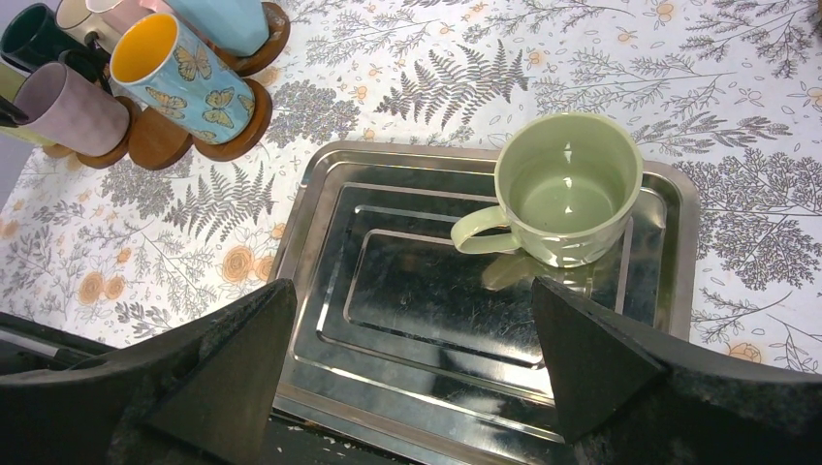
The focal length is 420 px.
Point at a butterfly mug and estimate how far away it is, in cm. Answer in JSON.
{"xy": [167, 67], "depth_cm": 37.9}
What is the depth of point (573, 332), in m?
0.110
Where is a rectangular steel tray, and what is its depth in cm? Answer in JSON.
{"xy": [415, 372], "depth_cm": 34.0}
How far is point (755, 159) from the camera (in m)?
0.309
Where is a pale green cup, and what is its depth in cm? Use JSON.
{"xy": [569, 164], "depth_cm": 31.9}
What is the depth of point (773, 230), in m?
0.291
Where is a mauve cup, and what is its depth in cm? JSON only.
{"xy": [78, 116], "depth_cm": 50.7}
